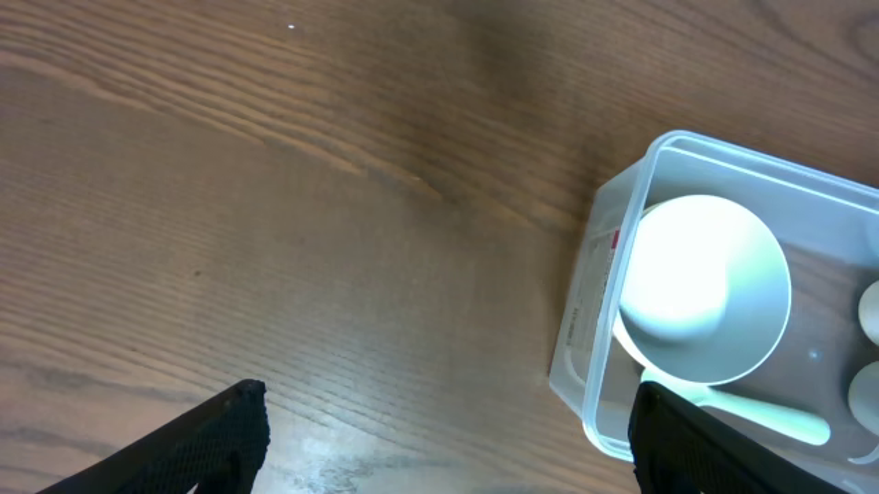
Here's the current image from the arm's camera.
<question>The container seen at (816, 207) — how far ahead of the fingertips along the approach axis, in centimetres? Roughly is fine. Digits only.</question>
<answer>20</answer>
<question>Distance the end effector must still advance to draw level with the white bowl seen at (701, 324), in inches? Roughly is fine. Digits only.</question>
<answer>8</answer>
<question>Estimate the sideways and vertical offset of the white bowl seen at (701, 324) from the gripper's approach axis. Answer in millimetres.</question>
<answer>right 185, then down 118</answer>
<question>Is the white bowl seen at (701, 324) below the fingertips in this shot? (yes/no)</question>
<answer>No.</answer>
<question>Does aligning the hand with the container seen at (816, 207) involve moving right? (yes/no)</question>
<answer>Yes.</answer>
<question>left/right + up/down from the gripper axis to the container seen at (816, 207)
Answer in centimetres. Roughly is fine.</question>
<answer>right 24, then down 3</answer>
